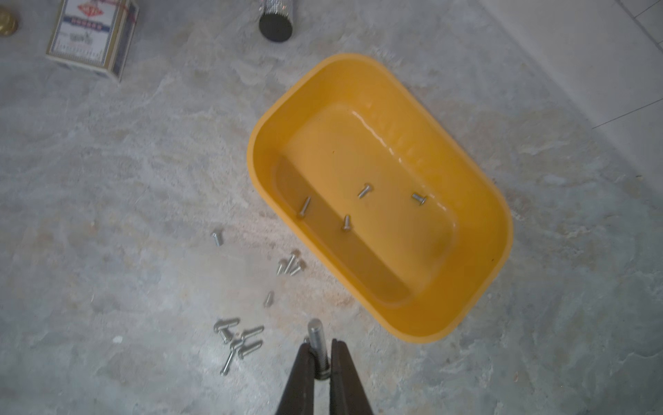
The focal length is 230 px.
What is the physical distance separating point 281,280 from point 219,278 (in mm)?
67

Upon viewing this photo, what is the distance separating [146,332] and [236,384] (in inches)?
4.14

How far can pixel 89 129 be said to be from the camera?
25.8 centimetres

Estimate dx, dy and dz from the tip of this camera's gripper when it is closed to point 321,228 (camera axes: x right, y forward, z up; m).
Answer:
(-0.001, 0.170, 0.041)

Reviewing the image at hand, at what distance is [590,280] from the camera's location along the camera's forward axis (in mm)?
295

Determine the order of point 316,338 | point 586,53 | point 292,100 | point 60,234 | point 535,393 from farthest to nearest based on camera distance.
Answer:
point 586,53 > point 535,393 > point 60,234 > point 292,100 > point 316,338

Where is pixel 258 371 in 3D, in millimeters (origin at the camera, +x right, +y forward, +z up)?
(-67, 247, -149)

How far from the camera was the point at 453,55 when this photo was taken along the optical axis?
12.10 inches

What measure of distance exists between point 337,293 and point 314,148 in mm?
158

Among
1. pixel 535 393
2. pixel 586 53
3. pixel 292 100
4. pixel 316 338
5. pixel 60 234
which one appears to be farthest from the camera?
pixel 586 53

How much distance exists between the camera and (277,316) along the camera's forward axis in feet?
0.83

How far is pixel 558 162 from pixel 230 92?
0.43 meters

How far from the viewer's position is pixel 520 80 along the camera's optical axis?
1.029 ft

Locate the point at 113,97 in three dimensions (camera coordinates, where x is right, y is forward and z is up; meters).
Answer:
(-0.236, 0.264, 0.130)

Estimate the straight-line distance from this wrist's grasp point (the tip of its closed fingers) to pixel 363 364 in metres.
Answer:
0.20

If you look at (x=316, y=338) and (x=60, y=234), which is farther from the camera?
(x=60, y=234)

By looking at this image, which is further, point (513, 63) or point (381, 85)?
point (513, 63)

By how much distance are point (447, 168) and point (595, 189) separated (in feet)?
0.79

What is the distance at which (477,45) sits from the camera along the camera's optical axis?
313mm

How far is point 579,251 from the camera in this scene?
0.977ft

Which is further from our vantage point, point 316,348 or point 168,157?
point 168,157

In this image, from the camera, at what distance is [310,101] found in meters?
0.25

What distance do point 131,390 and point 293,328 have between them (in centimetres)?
17.0

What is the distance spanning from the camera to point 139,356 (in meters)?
0.24

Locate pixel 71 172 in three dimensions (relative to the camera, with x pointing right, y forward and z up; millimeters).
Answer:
(-270, 251, 48)

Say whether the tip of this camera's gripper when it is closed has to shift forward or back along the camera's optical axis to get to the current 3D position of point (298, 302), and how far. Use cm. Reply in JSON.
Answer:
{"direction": "forward", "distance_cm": 16.2}

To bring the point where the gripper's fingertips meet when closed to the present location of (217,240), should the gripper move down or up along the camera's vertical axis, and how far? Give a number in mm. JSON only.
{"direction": "up", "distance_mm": 29}
